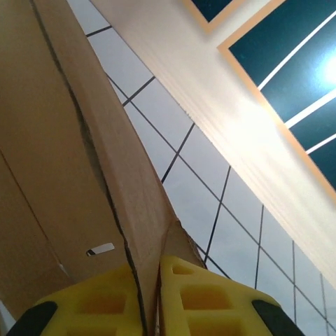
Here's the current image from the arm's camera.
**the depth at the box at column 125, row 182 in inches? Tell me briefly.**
Approximately 2.8 inches.

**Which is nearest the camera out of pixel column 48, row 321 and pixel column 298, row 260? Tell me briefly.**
Pixel column 48, row 321 is closest.

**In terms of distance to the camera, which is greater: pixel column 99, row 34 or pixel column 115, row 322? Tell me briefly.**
That's pixel column 99, row 34.

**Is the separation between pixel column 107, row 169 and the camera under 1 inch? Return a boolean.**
False

